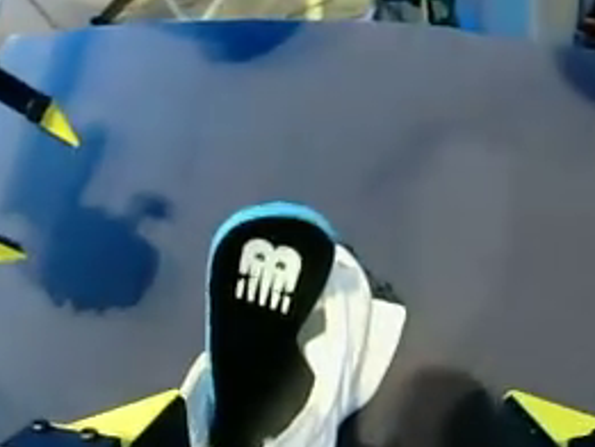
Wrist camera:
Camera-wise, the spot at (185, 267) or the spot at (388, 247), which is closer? spot at (388, 247)
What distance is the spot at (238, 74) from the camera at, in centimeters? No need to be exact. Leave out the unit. 50
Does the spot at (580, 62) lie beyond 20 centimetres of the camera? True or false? True
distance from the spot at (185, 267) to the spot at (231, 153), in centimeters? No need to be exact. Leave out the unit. 12
